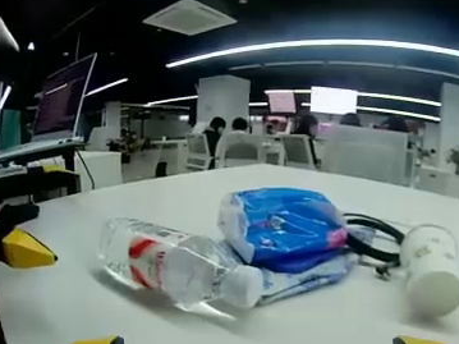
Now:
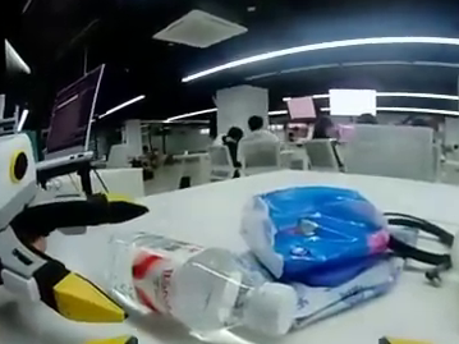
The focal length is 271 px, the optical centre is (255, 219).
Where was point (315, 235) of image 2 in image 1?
[281, 230]
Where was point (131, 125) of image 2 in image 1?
[111, 108]
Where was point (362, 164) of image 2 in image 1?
[337, 162]
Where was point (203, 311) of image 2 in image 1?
[187, 287]
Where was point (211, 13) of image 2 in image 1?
[202, 2]
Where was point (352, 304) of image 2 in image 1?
[309, 288]
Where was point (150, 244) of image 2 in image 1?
[143, 230]
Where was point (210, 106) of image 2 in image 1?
[191, 93]
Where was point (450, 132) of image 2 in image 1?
[429, 136]
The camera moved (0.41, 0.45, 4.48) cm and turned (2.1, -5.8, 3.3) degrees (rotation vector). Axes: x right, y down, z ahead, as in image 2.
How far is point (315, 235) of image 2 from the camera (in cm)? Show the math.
Match in image 1: (281, 230)
Lens distortion: small
Without the rotation = (281, 230) rotated by (-2.1, 5.8, -3.3) degrees = (310, 238)
Shift in x = 310 - 315 = -5 px, too small to triangulate
Depth by eye ≈ 24.7 cm
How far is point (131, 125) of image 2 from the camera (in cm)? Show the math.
Match in image 1: (111, 108)
Lens distortion: too large to triangulate
Depth by eye ≈ 454.6 cm
